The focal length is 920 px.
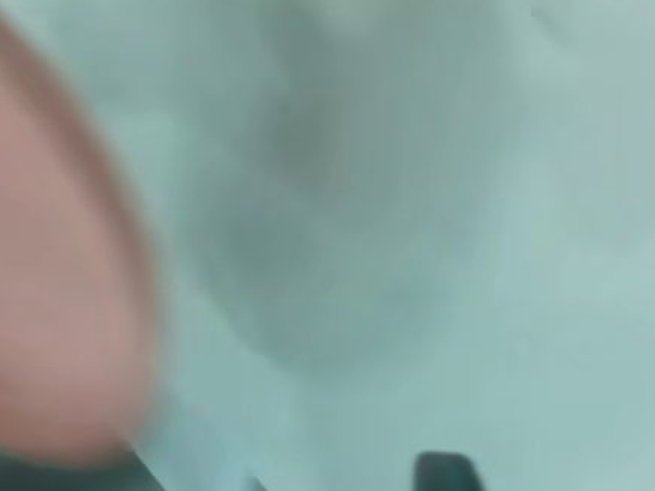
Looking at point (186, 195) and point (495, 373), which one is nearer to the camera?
point (495, 373)

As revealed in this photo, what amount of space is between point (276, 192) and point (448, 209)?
98 mm

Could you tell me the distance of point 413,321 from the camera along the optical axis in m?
0.327

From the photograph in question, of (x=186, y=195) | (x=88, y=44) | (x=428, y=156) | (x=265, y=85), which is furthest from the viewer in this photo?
(x=88, y=44)

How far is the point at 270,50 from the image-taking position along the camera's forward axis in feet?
1.250

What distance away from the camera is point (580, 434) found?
0.276 m

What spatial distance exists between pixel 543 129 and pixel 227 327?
19.9cm

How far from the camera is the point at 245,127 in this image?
0.399 m

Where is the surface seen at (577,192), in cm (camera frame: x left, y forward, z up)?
(-7.1, 27.0, 1.5)

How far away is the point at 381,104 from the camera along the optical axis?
331 millimetres

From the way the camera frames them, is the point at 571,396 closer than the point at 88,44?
Yes

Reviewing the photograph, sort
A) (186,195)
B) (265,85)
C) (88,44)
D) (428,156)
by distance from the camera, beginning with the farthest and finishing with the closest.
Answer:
(88,44) > (186,195) > (265,85) > (428,156)

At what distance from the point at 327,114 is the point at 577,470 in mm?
160

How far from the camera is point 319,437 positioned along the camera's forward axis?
14.90 inches

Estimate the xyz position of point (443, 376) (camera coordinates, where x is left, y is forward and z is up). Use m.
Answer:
(-0.040, 0.318, -0.046)

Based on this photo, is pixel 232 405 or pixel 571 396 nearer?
pixel 571 396

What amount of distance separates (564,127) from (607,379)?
0.074 metres

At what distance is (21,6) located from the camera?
57.6cm

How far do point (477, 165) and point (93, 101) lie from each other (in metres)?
0.283

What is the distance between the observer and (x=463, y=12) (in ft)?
0.982

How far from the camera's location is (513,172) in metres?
0.287

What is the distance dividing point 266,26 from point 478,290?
150mm

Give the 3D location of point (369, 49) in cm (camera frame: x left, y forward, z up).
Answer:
(-1.5, 33.4, 7.0)
